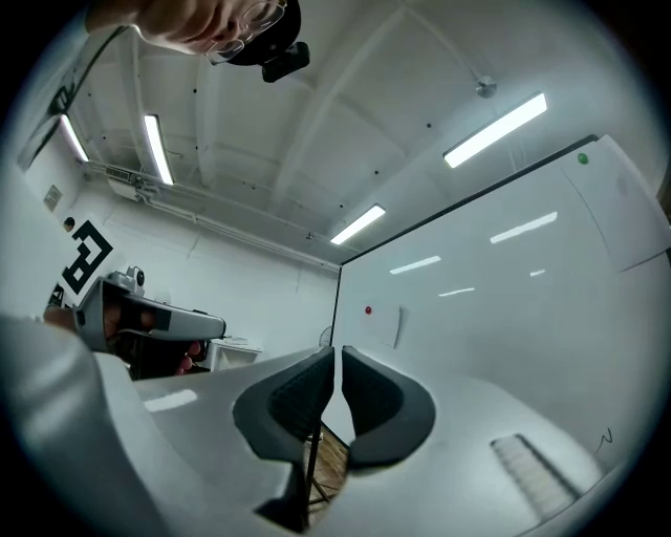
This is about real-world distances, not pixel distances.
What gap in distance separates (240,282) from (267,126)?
2.805 m

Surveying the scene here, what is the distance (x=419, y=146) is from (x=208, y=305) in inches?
173.17

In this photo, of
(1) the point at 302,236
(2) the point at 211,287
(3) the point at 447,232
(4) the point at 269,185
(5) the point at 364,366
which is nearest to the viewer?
(5) the point at 364,366

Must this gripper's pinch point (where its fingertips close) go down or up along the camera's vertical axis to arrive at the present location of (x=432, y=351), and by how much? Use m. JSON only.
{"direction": "down", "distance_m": 0.174}

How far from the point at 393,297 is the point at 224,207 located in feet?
12.691

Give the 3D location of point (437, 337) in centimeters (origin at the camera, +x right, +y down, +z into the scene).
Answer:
(26.8, 18.6, 35.8)

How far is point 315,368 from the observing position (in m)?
0.084

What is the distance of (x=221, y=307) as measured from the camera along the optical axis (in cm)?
256.9

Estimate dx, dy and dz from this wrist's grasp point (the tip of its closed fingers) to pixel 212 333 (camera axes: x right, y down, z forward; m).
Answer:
(-0.120, 0.014, 0.024)

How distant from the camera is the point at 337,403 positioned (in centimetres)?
58.2

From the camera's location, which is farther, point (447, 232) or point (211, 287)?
point (211, 287)

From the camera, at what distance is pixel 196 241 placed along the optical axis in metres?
2.619

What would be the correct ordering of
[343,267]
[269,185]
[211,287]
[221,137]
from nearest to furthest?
[343,267] → [221,137] → [211,287] → [269,185]

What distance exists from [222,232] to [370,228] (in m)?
3.167

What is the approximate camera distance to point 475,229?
0.345 metres

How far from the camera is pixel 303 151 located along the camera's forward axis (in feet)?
6.971

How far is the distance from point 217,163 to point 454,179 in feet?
13.841

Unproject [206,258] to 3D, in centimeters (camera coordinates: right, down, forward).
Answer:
(-262.1, -17.0, 265.4)

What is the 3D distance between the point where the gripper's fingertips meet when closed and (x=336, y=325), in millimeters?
729

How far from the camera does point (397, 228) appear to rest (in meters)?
3.342

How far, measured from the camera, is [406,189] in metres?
2.414

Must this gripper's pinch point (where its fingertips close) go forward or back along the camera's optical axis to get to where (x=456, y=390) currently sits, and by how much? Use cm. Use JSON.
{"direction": "forward", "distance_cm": 15.5}

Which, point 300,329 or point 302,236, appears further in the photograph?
point 302,236

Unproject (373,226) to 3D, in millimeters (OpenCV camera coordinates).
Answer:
(830, -916, 3423)

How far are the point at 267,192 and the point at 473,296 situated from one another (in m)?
3.663

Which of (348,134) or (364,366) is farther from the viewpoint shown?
(348,134)

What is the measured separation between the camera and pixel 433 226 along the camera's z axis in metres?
0.473
